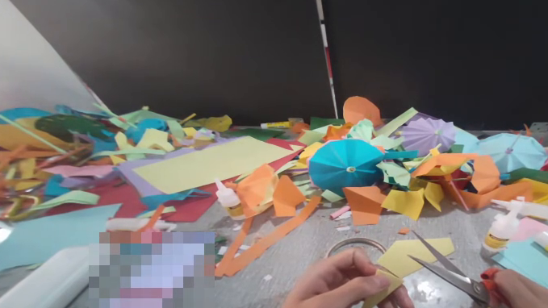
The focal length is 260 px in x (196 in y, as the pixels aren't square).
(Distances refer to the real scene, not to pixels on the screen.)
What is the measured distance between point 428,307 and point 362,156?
0.316 meters

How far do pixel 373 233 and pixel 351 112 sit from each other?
0.473 meters

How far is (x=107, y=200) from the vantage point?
641mm

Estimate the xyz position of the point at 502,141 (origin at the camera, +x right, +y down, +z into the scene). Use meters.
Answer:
(0.441, -0.050, 0.435)

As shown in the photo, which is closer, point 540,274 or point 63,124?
point 540,274

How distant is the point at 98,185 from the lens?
70.6cm

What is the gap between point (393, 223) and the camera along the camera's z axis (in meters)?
0.363

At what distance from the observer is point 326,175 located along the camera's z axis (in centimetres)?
44.6

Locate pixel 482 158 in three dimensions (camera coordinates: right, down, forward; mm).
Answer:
(339, -2, 369)

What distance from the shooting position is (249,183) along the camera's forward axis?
441 millimetres

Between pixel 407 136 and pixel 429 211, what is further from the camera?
pixel 407 136

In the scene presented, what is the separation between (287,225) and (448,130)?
431 mm

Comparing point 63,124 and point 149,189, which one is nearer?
point 149,189

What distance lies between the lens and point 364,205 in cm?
40.0

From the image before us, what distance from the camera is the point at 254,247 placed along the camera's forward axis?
0.390 metres

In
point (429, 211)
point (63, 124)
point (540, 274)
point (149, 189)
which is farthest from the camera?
point (63, 124)

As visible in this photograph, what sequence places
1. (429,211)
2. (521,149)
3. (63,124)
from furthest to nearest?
(63,124)
(521,149)
(429,211)

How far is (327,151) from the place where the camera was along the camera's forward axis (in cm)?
45.8

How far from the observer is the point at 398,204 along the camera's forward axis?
15.10 inches

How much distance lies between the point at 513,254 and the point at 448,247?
0.289 feet

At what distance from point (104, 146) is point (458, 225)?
856 millimetres

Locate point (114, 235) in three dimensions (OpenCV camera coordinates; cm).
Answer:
(-23.9, 17.3, 48.0)

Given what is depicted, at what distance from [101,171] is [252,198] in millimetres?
465
